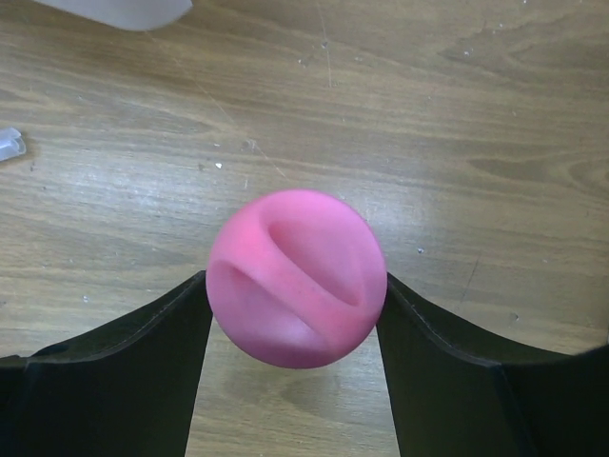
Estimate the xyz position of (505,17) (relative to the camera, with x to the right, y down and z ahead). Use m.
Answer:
(0.113, -0.121, 0.210)

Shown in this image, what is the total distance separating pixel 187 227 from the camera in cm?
20.6

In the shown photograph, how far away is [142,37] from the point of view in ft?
0.666

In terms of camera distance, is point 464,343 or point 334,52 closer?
point 464,343

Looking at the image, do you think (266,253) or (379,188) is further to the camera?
(379,188)

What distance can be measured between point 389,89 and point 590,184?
129mm

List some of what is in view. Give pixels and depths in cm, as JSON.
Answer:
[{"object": "pink-capped tube", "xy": [295, 290], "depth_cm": 9.6}, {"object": "wooden counter", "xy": [457, 143], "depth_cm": 21.0}]

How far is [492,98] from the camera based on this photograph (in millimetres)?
211

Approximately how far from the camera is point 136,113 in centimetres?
20.4

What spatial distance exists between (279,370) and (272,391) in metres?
0.012

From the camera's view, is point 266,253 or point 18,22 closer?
point 266,253

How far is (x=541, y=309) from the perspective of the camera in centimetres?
21.3

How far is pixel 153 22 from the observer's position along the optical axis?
0.422 feet

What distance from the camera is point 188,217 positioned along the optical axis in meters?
0.206

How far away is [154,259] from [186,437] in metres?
0.113

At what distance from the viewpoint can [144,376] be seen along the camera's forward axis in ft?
0.280

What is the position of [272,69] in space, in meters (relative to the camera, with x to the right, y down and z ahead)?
(-0.019, -0.089, 0.206)
